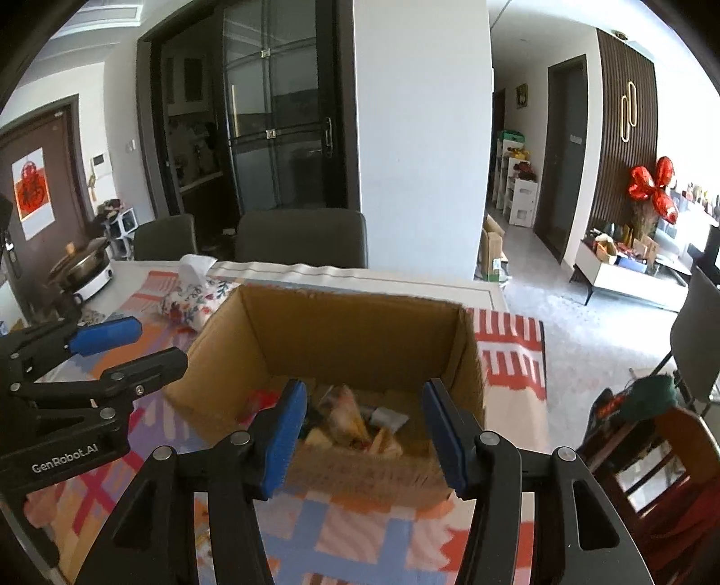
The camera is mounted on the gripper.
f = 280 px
In this image, the depth of the spot at pixel (474, 285) is roughly 0.545 m.
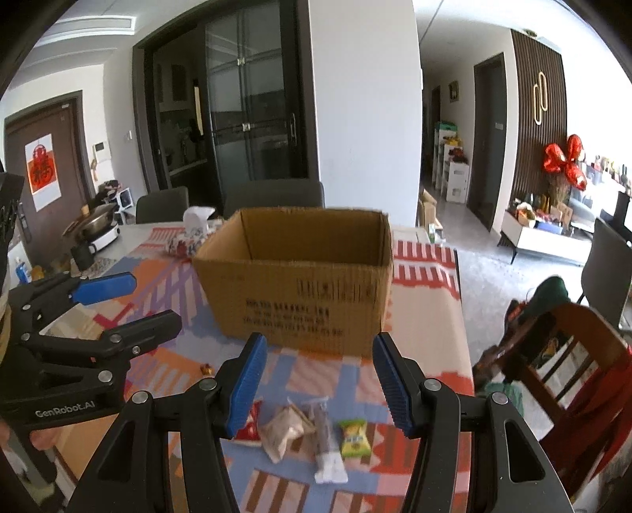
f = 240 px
In this image, the depth of the beige pouch near (286, 430) is roughly 0.205 m.
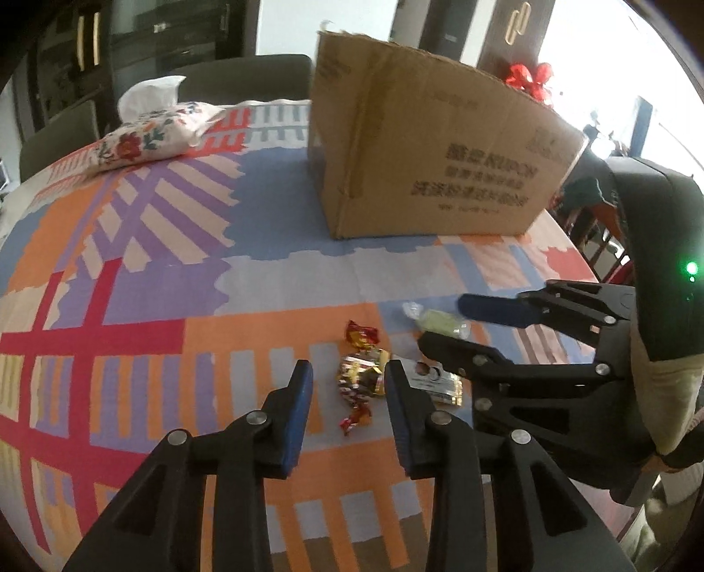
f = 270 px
In this image, the depth of the floral tissue pouch near (150, 132) is roughly 0.224 m.
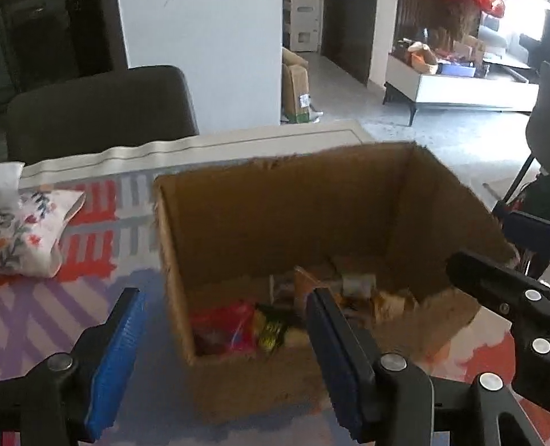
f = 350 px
In this image, the depth of the floral tissue pouch near (8, 229) is roughly 0.316 m.
